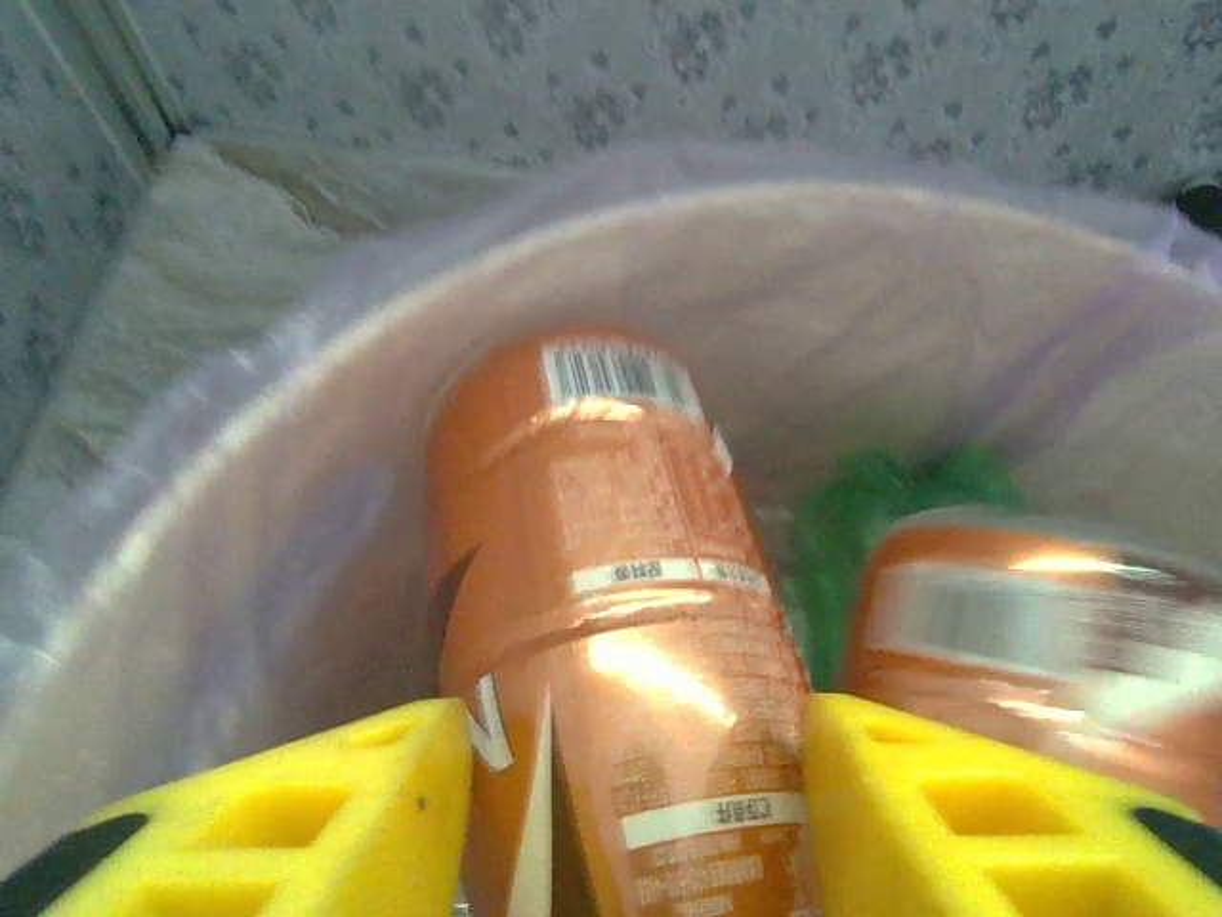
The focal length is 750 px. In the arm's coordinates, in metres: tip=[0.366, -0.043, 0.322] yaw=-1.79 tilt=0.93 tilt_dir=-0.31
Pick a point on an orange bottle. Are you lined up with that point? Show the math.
Orange bottle: at (590, 572)
Going straight down, the gripper lands at: (630, 741)
Error right in the image ≈ -0.005 m
Error up in the image ≈ 0.020 m
Image right, in the arm's axes = (cos(yaw), sin(yaw)) = (cos(-1.79), sin(-1.79)) = (-0.217, -0.976)
Image up, in the arm's axes = (-sin(yaw), cos(yaw)) = (0.976, -0.217)
Move = error right * image right + error up * image up = -0.005 * (-0.217, -0.976) + 0.020 * (0.976, -0.217) = (0.021, 0.001) m
Target = tip + move = (0.366, -0.043) + (0.021, 0.001) = (0.387, -0.042) m
Length of the move = sqrt(0.021^2 + 0.001^2) = 0.021 m
Lined up (within 0.02 m)? 0.021 >= 0.02, so no
